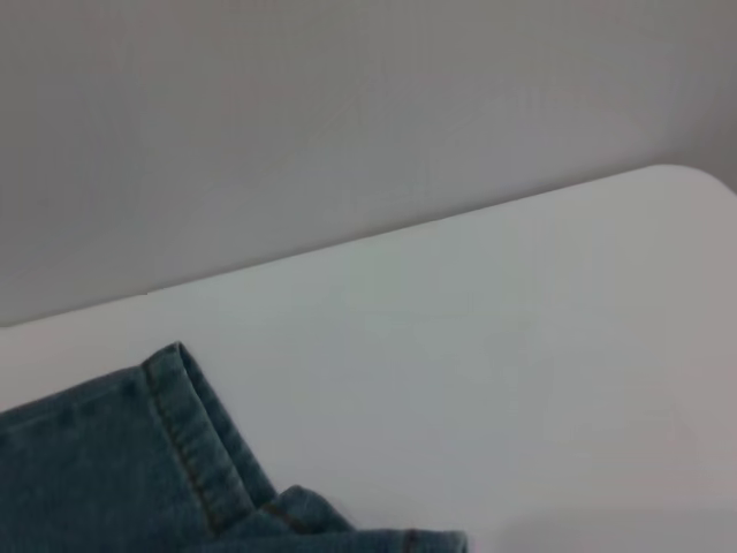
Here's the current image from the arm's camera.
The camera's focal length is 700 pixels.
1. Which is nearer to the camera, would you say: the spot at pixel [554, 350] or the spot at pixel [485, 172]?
The spot at pixel [554, 350]
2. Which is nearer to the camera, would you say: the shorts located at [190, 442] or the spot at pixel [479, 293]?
The shorts located at [190, 442]
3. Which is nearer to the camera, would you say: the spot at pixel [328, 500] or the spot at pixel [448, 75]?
The spot at pixel [328, 500]
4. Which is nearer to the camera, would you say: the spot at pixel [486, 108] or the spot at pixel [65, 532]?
The spot at pixel [65, 532]
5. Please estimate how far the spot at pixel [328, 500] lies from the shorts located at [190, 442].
About 63 mm
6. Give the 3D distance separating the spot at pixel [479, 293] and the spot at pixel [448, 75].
About 102 mm
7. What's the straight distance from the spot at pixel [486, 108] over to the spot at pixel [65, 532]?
About 255 mm
